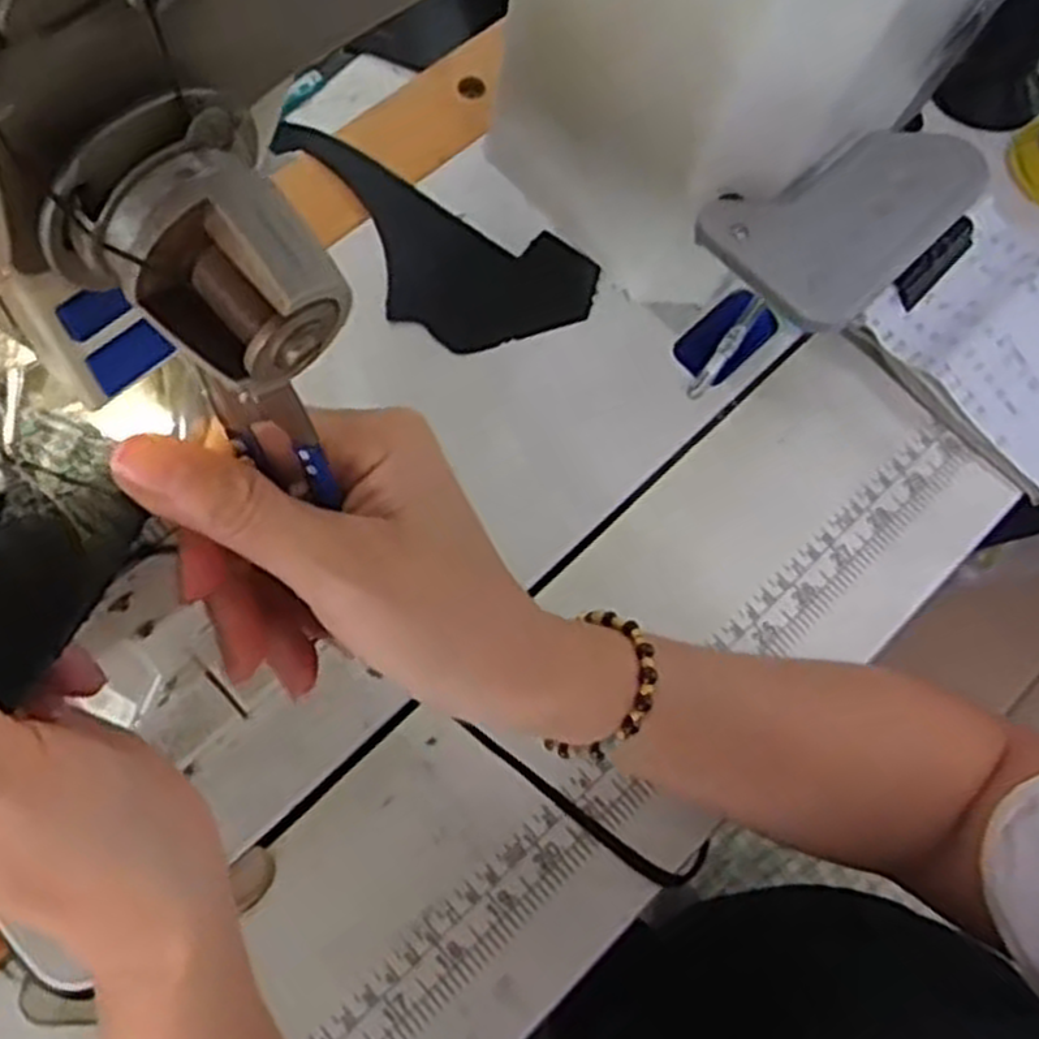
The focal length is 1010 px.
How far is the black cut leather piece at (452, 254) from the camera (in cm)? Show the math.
Edge pixels: (273, 147), (597, 294)
Real size ~ 16.8 cm
Apparent size = sqrt((597 - 273)**2 + (294 - 147)**2) = 356 px
Depth = focal length * real size / apparent size = 1010 * 16.8 / 356 = 47.7 cm
